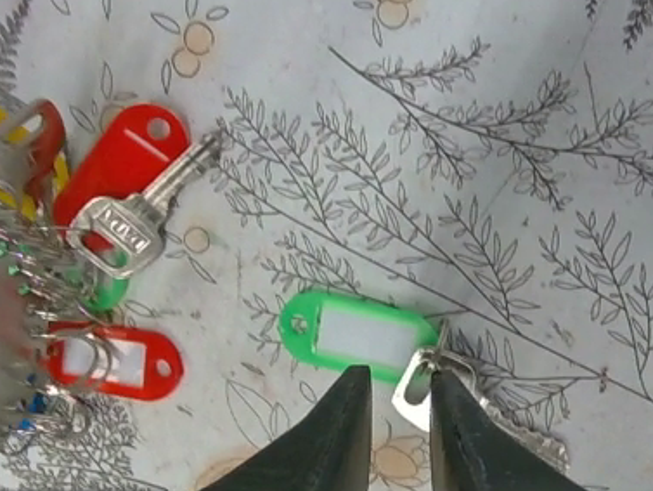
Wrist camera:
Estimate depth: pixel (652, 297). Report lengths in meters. approx. 0.169m
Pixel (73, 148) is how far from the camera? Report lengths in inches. approx. 8.8in
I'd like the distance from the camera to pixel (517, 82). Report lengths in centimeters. approx. 17.7cm
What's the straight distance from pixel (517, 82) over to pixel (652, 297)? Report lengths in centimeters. approx. 6.7cm
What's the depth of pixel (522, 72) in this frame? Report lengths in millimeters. approx. 176mm
